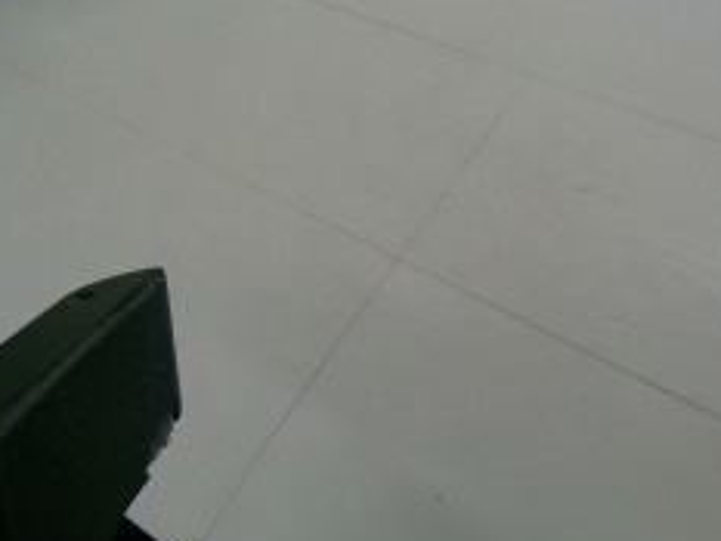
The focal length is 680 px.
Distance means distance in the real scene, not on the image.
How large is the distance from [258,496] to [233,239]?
9.0cm

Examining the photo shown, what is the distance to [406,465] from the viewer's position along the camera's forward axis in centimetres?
19.2

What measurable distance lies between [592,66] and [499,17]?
4.6 centimetres

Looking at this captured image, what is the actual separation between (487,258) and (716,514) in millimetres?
99

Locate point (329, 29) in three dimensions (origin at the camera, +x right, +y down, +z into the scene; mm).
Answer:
(-12, -102, 286)

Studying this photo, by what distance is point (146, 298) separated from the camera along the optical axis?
0.297 ft

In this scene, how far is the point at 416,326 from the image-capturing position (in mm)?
212

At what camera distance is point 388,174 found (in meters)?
0.243

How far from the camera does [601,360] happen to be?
0.195 metres

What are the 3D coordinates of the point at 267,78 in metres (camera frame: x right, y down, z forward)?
(-0.037, -0.078, 0.278)

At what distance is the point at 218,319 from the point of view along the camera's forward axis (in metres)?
0.228

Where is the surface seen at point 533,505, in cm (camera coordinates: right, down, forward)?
(4.8, 6.4, 18.0)

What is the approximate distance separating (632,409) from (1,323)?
8.29 inches

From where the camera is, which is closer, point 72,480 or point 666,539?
point 72,480

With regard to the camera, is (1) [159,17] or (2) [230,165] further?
(1) [159,17]

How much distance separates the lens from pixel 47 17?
1.068ft

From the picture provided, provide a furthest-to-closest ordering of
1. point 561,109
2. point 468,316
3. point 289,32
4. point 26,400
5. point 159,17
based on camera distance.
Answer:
point 159,17
point 289,32
point 561,109
point 468,316
point 26,400

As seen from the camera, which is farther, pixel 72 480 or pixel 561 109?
pixel 561 109

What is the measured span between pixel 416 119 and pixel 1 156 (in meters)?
0.169

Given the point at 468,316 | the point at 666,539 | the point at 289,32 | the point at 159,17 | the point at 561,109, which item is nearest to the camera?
the point at 666,539

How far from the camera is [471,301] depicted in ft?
0.697

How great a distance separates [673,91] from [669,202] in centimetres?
5.0

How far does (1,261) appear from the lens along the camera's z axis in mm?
259
